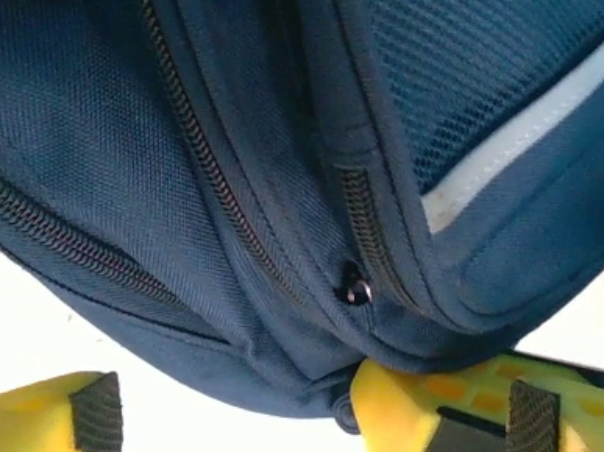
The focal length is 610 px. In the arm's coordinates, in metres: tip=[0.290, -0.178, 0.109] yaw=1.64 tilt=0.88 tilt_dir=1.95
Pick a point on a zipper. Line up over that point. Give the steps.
Zipper: at (277, 271)
Spot straight below the gripper: (114, 300)
Offset right in the image ~ 0.024 m
Offset up in the image ~ 0.005 m
Image right, in the arm's axes = (cos(yaw), sin(yaw)) = (cos(1.64), sin(1.64)) = (-0.069, 0.998)
Image up, in the arm's axes = (-sin(yaw), cos(yaw)) = (-0.998, -0.069)
Move = offset right * image right + offset up * image up = 0.024 * (-0.069, 0.998) + 0.005 * (-0.998, -0.069) = (-0.007, 0.024) m
New position = tip + move = (0.290, -0.178) + (-0.007, 0.024) = (0.283, -0.154) m
Distance to move = sqrt((-0.007)**2 + 0.024**2) = 0.025 m
Lined up already (within 0.02 m)? 0.025 >= 0.02, so no
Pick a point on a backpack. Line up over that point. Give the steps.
Backpack: at (144, 89)
Spot straight below the gripper: (114, 300)
Offset right in the image ~ 0.005 m
Offset up in the image ~ 0.045 m
Image right, in the arm's axes = (cos(yaw), sin(yaw)) = (cos(1.64), sin(1.64)) = (-0.069, 0.998)
Image up, in the arm's axes = (-sin(yaw), cos(yaw)) = (-0.998, -0.069)
Move = offset right * image right + offset up * image up = 0.005 * (-0.069, 0.998) + 0.045 * (-0.998, -0.069) = (-0.045, 0.002) m
New position = tip + move = (0.290, -0.178) + (-0.045, 0.002) = (0.245, -0.176) m
Distance to move = sqrt((-0.045)**2 + 0.002**2) = 0.045 m
Lined up already (within 0.02 m)? 0.045 >= 0.02, so no
